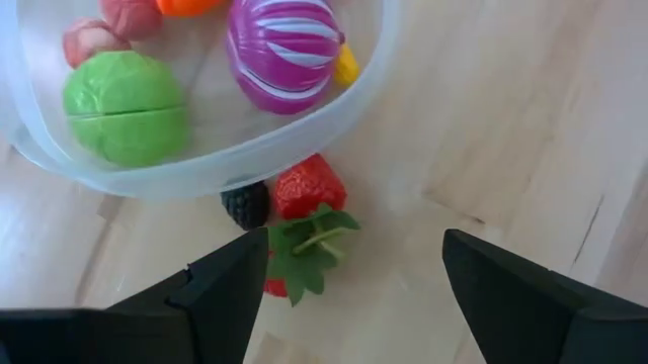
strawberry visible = yes
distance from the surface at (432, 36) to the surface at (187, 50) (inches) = 5
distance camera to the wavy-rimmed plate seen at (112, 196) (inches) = no wavy-rimmed plate in this image
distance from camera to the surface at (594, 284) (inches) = 6
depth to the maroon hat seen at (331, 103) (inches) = maroon hat not found
